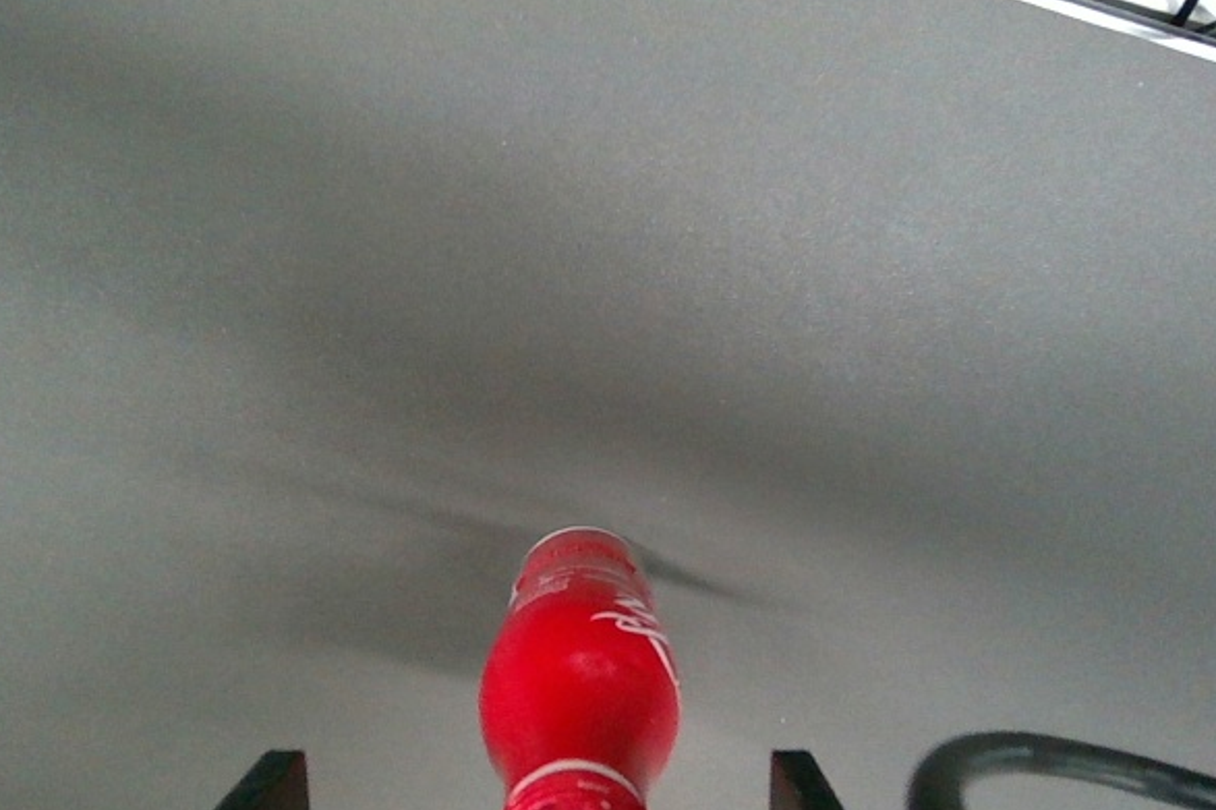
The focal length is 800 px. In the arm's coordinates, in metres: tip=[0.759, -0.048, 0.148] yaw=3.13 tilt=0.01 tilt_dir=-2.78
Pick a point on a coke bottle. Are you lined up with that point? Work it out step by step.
Coke bottle: pixel (578, 709)
Where the gripper would land: (529, 766)
Offset right in the image ≈ 0.010 m
Offset up in the image ≈ 0.007 m
Image right, in the arm's axes = (cos(yaw), sin(yaw)) = (cos(3.13), sin(3.13)) = (-1.000, 0.012)
Image up, in the arm's axes = (-sin(yaw), cos(yaw)) = (-0.012, -1.000)
Move = offset right × image right + offset up × image up = 0.010 × (-1.000, 0.012) + 0.007 × (-0.012, -1.000) = (-0.010, -0.007) m
Goal = tip + move = (0.759, -0.048) + (-0.010, -0.007) = (0.749, -0.055) m
Length of the move = √((-0.010)² + (-0.007)²) = 0.012 m
Lined up (within 0.02 m)? 0.012 < 0.02, so yes
